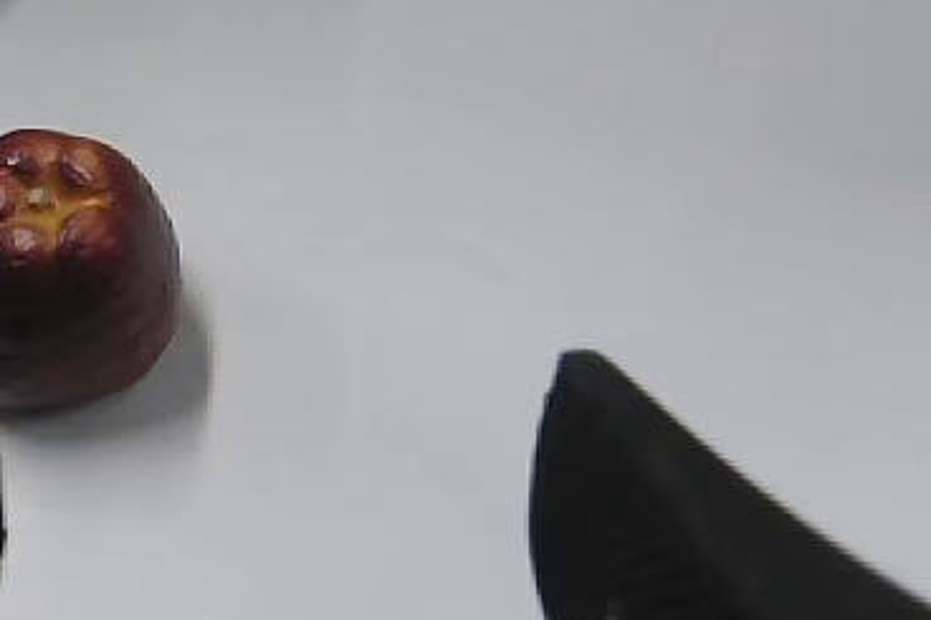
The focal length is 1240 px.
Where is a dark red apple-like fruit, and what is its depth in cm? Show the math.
Position in the image: (54, 272)
Endpoints: (50, 132), (50, 411)
Apparent span = 411 - 132 = 279 px
True span ~ 7.8 cm
Distance = focal length * true span / apparent span = 1240 * 7.8 / 279 = 34.7 cm
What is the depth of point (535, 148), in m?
0.433
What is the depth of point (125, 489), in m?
0.358
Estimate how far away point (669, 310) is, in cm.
39.2
